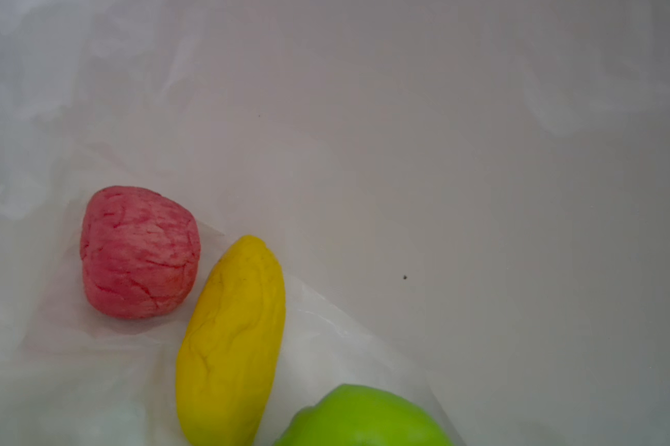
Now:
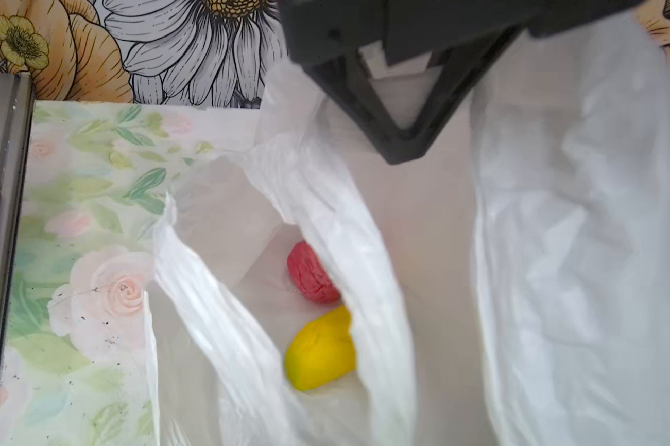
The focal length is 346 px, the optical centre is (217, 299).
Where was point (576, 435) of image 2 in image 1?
moved
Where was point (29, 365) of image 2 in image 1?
out of view
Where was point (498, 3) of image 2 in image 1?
moved
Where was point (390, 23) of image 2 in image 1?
moved
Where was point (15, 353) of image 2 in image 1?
out of view
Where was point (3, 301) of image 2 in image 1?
out of view
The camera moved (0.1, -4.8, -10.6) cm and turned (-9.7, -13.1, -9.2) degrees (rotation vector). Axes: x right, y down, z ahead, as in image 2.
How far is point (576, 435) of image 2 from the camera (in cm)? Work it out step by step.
Match in image 1: it moved, so can't triangulate
Estimated depth ≈ 8.6 cm
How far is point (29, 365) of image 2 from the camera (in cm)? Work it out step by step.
Match in image 1: out of view, so can't triangulate
Estimated depth ≈ 27.4 cm
